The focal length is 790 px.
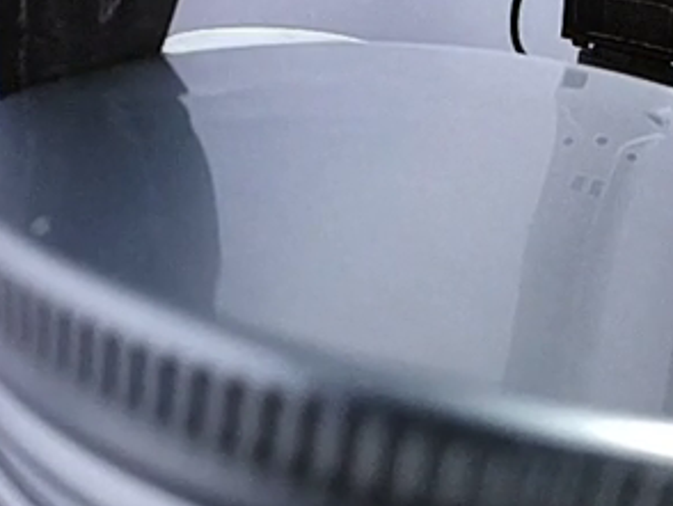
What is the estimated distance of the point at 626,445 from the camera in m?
0.025

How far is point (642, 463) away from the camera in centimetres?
2.5

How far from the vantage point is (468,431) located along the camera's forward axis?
2.6cm

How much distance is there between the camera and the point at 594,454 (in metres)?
0.025

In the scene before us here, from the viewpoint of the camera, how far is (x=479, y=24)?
618 millimetres

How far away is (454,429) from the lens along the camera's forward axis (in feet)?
0.086
